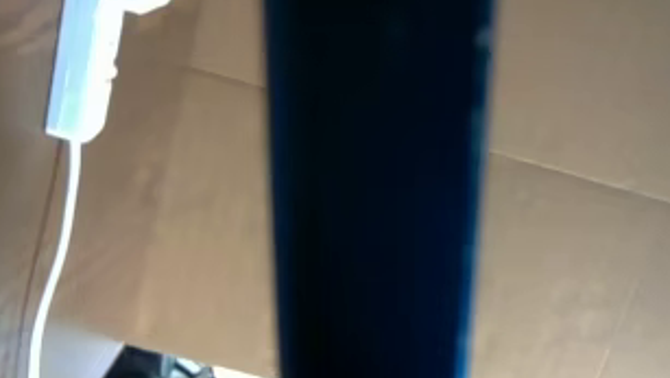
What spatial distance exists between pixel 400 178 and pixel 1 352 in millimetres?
557

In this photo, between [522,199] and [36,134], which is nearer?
[36,134]

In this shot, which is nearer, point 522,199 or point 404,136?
point 404,136

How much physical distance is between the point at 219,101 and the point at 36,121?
45.4 cm

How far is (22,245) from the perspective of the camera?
0.52 metres

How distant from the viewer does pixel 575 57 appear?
2.783 ft

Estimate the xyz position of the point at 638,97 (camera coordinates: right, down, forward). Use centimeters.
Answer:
(37.2, -11.2, 85.3)

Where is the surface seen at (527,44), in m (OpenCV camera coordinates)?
(0.232, -0.173, 0.849)

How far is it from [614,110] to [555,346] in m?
0.33

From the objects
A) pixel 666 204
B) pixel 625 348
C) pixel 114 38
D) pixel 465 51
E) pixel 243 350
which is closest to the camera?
pixel 465 51

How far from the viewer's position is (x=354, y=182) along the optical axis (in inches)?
1.83

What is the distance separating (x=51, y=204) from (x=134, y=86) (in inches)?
7.37

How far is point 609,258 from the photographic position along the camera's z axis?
35.95 inches

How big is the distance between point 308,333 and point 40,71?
1.549ft

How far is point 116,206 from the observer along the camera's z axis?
0.75 metres

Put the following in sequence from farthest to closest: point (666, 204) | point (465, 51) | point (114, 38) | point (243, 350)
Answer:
point (243, 350), point (666, 204), point (114, 38), point (465, 51)

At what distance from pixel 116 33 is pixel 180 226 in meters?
0.49

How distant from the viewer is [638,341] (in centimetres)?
94.1

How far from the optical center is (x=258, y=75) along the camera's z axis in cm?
92.7

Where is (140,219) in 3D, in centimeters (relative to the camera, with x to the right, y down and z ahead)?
(-23.9, 3.9, 89.2)

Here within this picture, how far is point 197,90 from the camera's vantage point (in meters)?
0.93

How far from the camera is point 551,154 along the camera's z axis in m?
0.88
